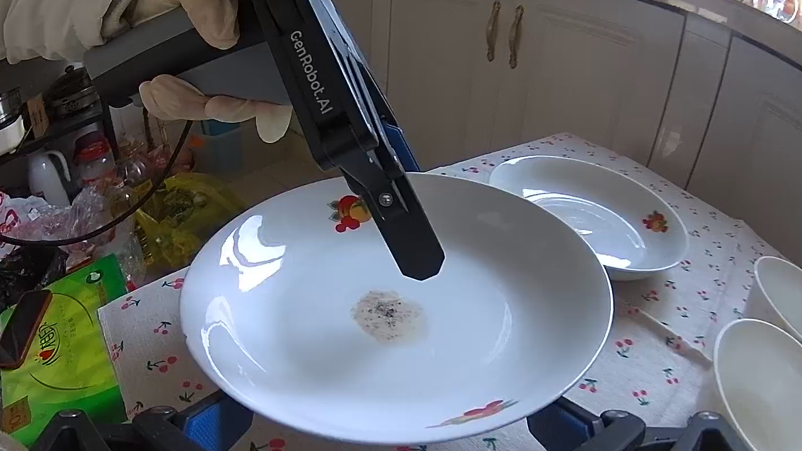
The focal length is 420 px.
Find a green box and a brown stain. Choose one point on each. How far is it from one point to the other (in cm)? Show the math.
Green box: pixel (60, 345), depth: about 47.5 cm
Brown stain: pixel (388, 316), depth: about 17.2 cm
Offset in the image plane: about 49.2 cm
Depth offset = 47.5 - 17.2 = 30.3 cm
Distance = sqrt(offset in the image plane^2 + depth offset^2) = sqrt(49.2^2 + 30.3^2) = 57.8 cm
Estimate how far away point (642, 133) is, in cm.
64.1
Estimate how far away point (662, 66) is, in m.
0.547
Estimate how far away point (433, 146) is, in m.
1.083
